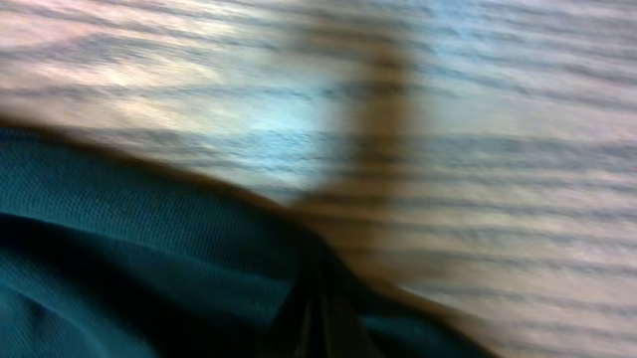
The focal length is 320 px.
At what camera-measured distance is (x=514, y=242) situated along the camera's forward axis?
0.296 ft

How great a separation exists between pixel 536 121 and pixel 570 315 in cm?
6.0

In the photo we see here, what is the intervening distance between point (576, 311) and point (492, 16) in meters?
0.09

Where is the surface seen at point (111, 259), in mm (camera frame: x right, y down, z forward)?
(-66, 27, 104)

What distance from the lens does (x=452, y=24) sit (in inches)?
3.03

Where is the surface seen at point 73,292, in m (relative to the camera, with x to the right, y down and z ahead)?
(-0.078, 0.037, 0.102)

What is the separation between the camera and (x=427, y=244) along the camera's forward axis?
0.09 m

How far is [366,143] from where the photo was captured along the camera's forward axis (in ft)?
0.29

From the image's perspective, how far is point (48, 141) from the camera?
0.10 m

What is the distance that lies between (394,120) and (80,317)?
11.6 cm

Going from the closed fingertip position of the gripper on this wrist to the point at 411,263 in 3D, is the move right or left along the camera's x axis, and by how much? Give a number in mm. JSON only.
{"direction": "right", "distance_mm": 29}

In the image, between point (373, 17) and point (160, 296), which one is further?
point (160, 296)

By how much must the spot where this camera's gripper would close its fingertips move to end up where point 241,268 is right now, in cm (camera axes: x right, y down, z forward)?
(-2.2, -0.8, 0.1)

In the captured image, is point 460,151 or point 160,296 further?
point 160,296

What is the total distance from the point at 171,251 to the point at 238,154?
0.118 ft

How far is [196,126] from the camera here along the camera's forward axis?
0.09m

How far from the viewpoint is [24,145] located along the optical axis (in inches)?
3.77

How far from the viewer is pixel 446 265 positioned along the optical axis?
95mm

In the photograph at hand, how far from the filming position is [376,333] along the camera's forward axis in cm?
10.0

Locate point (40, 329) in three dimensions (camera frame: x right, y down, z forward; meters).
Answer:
(-0.096, 0.053, 0.112)

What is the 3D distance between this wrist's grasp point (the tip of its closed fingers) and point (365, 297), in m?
0.02

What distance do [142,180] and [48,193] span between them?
0.03 m

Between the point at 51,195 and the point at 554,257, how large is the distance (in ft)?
0.48
